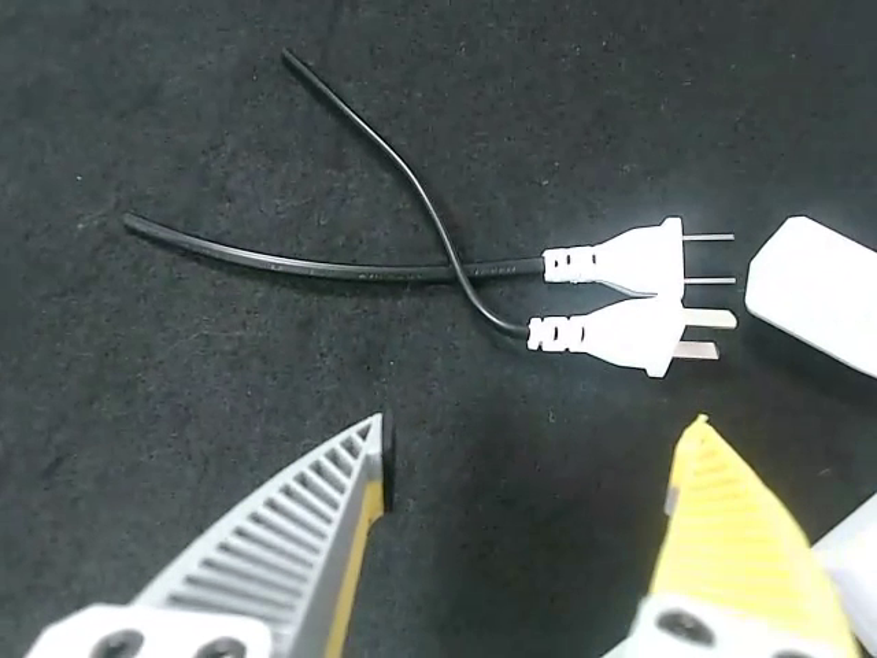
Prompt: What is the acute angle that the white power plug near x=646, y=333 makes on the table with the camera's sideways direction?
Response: Approximately 0 degrees

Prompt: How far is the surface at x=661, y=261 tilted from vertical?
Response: Approximately 73 degrees

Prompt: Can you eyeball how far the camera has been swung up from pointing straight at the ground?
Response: Approximately 16 degrees

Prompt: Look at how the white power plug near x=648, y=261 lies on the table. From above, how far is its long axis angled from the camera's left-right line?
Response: Approximately 2 degrees

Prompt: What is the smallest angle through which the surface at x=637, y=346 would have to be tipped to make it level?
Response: Approximately 48 degrees

